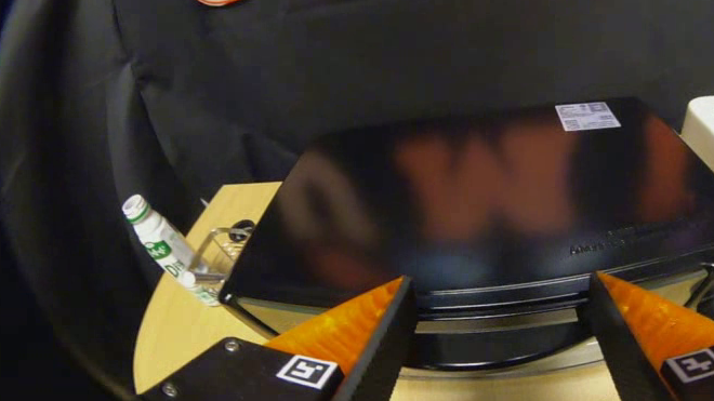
farther target (the toaster oven at (497, 202), the point at (301, 169)): the point at (301, 169)
the point at (457, 173) depth: 21.2 centimeters
straight-line distance the point at (463, 208) to the toaster oven at (497, 202): 1.9 centimeters
depth to the point at (463, 208): 18.8 centimeters
the point at (568, 257) depth value: 13.9 centimeters
depth at the point at (343, 343): 10.9 centimeters
the point at (358, 352) camera range: 10.4 centimeters
